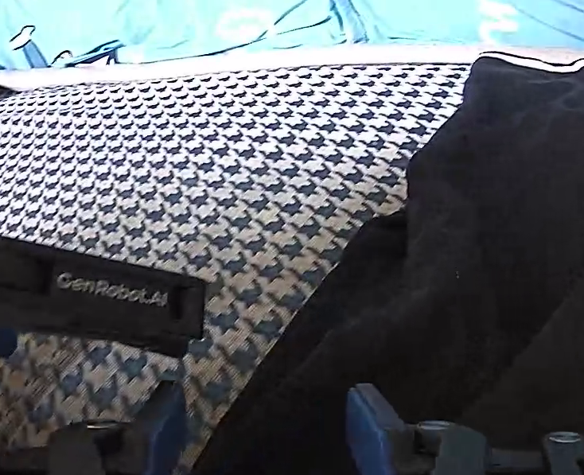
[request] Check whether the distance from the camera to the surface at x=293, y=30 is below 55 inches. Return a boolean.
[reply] true
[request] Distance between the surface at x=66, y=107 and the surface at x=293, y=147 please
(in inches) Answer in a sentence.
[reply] The segment joining the surface at x=66, y=107 and the surface at x=293, y=147 has a length of 14.6 inches.
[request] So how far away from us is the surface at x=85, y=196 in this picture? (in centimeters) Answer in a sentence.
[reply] From the lens, the surface at x=85, y=196 is about 46.2 centimeters away.
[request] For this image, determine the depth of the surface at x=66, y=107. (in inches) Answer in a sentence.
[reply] The surface at x=66, y=107 lies at roughly 26.7 inches from the camera.
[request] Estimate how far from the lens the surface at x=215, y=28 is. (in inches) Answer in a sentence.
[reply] The surface at x=215, y=28 appears at a camera distance of 26.4 inches.
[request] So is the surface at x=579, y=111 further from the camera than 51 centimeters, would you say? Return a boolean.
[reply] false
